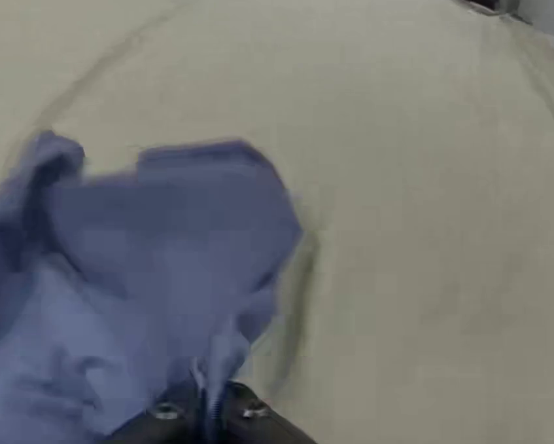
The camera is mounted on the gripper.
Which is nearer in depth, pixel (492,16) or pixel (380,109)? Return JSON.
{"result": "pixel (380,109)"}

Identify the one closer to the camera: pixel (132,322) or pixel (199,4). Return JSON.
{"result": "pixel (132,322)"}

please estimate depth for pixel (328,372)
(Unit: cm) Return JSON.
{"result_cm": 15.1}

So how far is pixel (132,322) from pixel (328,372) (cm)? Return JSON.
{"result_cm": 8.4}

